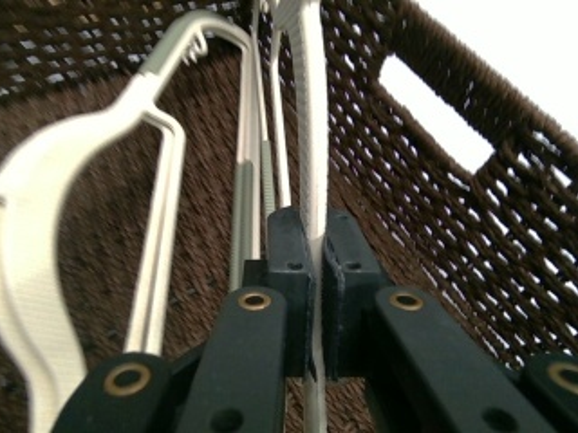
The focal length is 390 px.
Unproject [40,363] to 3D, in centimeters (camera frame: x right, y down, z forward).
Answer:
(-9.2, 5.4, 13.9)

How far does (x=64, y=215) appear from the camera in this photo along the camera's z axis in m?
0.22

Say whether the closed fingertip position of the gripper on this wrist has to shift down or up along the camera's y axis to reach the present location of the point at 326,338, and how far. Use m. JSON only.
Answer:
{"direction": "down", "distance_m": 0.019}

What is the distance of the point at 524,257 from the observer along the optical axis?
0.20 meters

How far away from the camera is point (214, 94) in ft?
0.96

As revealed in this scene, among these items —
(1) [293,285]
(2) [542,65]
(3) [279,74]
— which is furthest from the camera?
(2) [542,65]

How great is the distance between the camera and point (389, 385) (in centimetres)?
7.3

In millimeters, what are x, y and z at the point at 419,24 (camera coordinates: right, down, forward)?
(64, -95, 196)

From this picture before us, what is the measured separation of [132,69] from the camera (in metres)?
0.29

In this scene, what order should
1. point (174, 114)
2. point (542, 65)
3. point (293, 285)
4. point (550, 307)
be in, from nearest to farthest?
1. point (293, 285)
2. point (550, 307)
3. point (174, 114)
4. point (542, 65)

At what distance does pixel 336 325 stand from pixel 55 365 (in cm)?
11.7

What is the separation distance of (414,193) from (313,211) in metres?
0.17

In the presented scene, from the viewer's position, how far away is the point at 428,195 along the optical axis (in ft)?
0.77

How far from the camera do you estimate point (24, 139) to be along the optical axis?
0.786 ft

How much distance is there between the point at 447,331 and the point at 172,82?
0.919ft

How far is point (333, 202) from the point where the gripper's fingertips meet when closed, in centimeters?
15.8

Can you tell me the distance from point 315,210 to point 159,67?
18.1 centimetres

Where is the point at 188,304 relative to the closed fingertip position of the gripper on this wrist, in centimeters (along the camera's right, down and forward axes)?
(-5.9, 4.1, 10.1)

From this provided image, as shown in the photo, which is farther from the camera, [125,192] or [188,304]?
[125,192]

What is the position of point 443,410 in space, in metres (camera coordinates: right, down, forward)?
(0.020, 0.025, 0.051)

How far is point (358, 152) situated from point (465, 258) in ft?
0.31

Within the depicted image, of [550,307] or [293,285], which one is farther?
[550,307]

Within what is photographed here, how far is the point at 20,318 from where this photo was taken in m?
0.13

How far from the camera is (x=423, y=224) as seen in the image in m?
0.24

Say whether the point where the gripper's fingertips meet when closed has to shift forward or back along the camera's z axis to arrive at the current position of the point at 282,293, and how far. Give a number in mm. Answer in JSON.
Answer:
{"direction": "back", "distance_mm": 35}

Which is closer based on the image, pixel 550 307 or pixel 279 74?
pixel 550 307

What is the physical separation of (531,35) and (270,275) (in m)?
0.52
